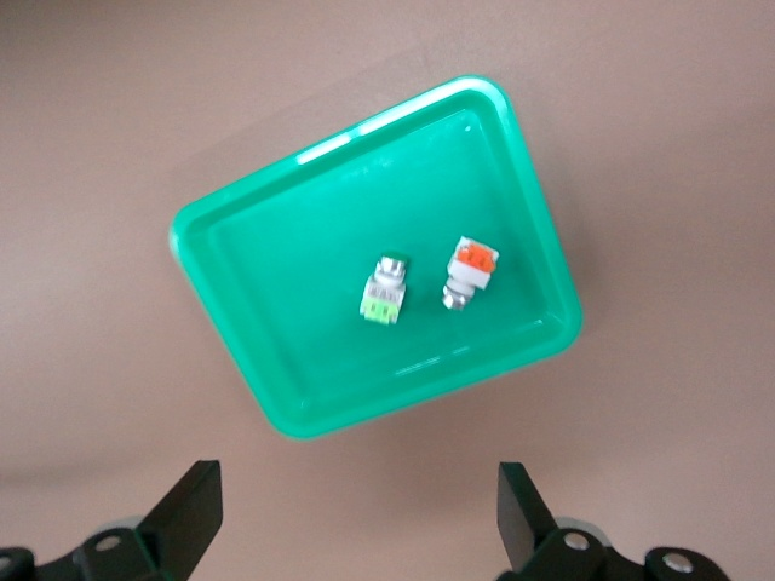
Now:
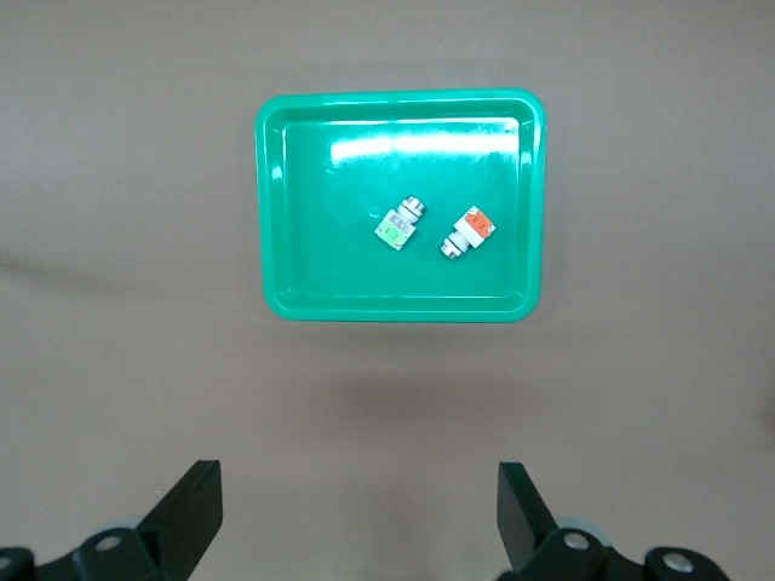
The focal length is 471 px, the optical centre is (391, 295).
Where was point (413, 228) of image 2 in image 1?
[402, 291]
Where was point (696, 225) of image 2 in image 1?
[754, 145]
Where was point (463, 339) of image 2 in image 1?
[510, 384]
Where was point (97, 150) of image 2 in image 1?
[31, 335]
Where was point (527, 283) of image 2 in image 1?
[563, 302]
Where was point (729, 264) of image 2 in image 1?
out of view
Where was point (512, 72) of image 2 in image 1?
[445, 54]
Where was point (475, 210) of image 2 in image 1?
[466, 242]
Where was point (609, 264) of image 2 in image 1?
[655, 236]
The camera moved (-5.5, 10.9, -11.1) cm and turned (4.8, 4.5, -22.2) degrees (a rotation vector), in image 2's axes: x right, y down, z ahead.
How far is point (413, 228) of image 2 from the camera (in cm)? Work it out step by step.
In image 1: (402, 291)
Lens distortion: small
Corrected for the turn = (402, 291) rotated by (-4.8, -4.5, 22.2) degrees = (359, 327)
Parallax in y = 327 - 228 = 99 px
Pixels from centre = 327 - 295 = 32 px
Depth = (focal length × move down - pixels from centre × move ahead) / parallax = (471 × 10.9 - 32 × (-11.1)) / 99 = (5133.9 - (-355.2)) / 99 = 5489.1 / 99 = 55.4 cm
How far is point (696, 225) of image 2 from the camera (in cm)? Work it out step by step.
In image 1: (754, 145)
Lens distortion: small
Corrected for the turn = (754, 145) rotated by (-4.8, -4.5, 22.2) degrees = (716, 324)
Parallax in y = 324 - 225 = 99 px
Pixels from centre = 324 - 295 = 29 px
Depth = (focal length × move down - pixels from centre × move ahead) / parallax = (471 × 10.9 - 29 × (-11.1)) / 99 = (5133.9 - (-321.9)) / 99 = 5455.8 / 99 = 55.1 cm
